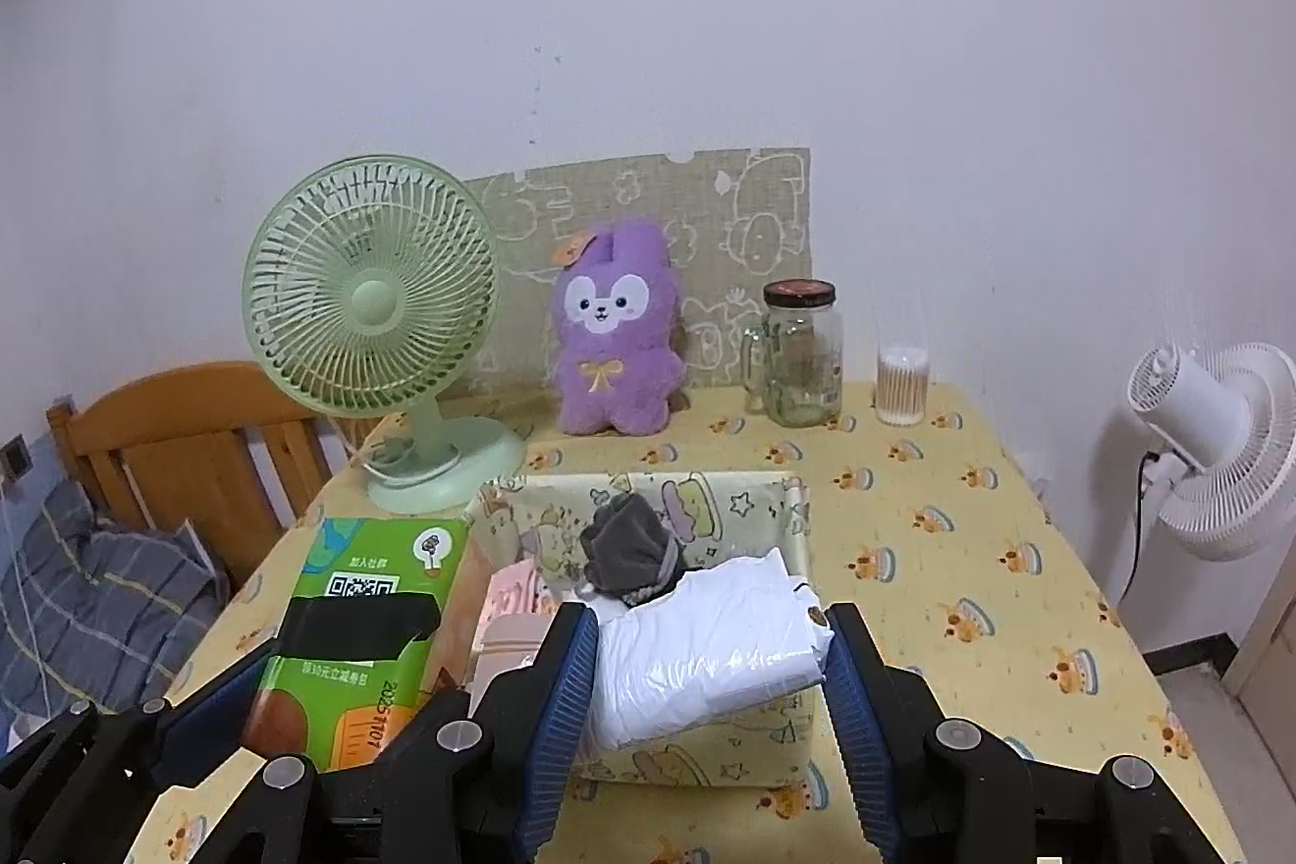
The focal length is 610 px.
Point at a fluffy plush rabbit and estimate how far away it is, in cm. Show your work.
Pixel: (615, 345)
Opposite edges: (554, 329), (675, 327)
Size in pixels = √((675 - 554)² + (329 - 327)²) = 121 px
Real size ≈ 12.8 cm
Distance from the camera = focal length × real size / size in pixels = 610 × 12.8 / 121 = 64.5 cm
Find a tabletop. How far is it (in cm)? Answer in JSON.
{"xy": [958, 580], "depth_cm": 39.7}
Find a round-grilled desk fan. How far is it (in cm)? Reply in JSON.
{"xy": [374, 305], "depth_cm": 38.8}
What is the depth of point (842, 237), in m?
0.635
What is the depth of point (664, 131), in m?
0.579
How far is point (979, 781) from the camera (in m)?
0.065
